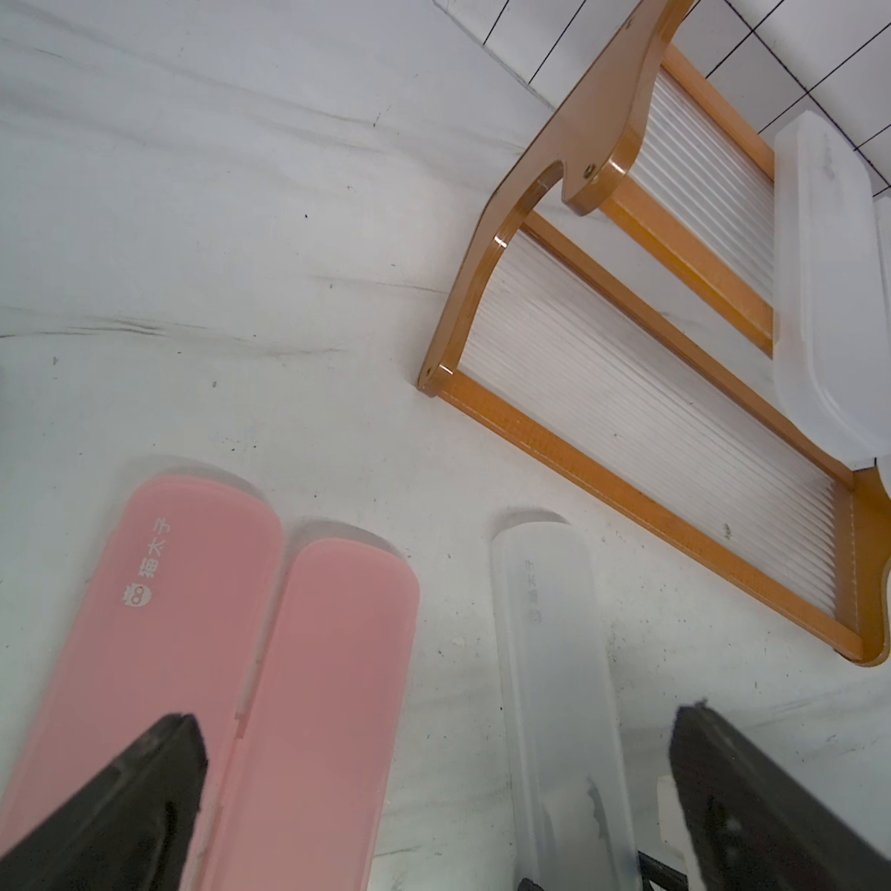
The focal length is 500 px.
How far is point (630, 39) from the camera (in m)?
0.26
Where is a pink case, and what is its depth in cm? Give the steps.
Location: (162, 644)
Endpoints: (58, 662), (235, 734)
Apparent size = √((235 - 58)² + (734 - 662)²) = 191 px
Physical size ≈ 8.3 cm
Depth = focal length · physical size / apparent size = 500 · 8.3 / 191 = 21.7 cm
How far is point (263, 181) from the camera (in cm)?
32.2
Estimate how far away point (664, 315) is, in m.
0.49
